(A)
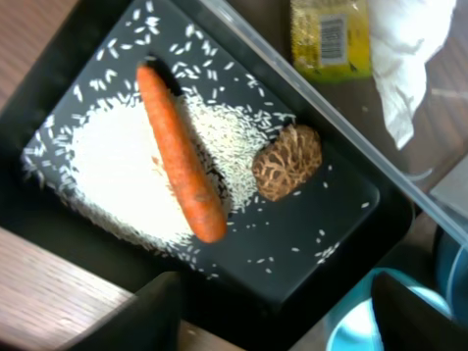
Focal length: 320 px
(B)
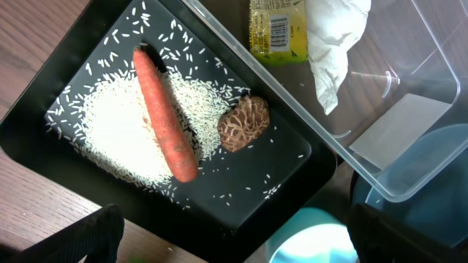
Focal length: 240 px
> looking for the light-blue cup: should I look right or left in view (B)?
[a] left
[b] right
[b] right
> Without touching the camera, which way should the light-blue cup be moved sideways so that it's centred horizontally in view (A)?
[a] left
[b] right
[a] left
